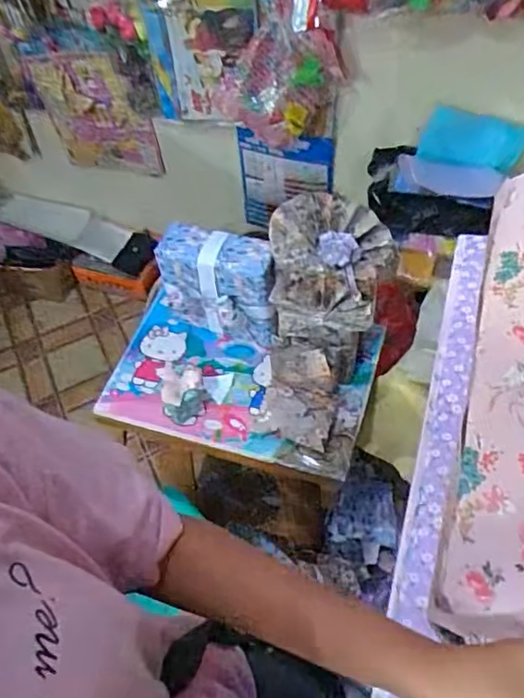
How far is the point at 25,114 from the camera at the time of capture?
1.50 meters

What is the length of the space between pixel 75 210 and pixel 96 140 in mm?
309

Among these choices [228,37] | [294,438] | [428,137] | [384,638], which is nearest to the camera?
[384,638]

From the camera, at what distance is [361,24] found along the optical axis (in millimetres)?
1009

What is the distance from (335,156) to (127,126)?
0.51m

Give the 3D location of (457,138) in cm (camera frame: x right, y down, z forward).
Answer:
(41.0, -44.2, 121.3)

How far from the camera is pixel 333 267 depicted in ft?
3.17

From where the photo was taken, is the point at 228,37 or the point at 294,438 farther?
the point at 228,37

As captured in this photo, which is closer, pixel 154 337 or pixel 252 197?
pixel 154 337

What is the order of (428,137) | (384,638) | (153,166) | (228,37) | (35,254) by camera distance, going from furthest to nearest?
(35,254) > (153,166) > (428,137) > (228,37) > (384,638)

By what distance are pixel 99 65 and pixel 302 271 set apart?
730mm

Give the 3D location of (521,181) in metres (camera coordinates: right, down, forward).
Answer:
(0.267, -0.173, 0.596)

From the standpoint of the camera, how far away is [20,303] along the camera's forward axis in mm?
1811

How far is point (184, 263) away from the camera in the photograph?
101.6cm

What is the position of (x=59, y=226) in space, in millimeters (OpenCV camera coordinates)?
(-607, -368, 1770)

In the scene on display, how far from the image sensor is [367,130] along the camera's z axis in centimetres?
126.8

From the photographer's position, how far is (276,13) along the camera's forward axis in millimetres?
1095

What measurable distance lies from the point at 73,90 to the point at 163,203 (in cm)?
37.0

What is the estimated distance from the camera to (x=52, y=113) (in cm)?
145.6

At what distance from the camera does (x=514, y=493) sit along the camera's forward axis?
40.7 cm

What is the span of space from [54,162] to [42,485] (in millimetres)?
1511

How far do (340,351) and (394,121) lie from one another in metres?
0.55

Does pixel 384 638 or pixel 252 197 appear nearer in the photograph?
pixel 384 638
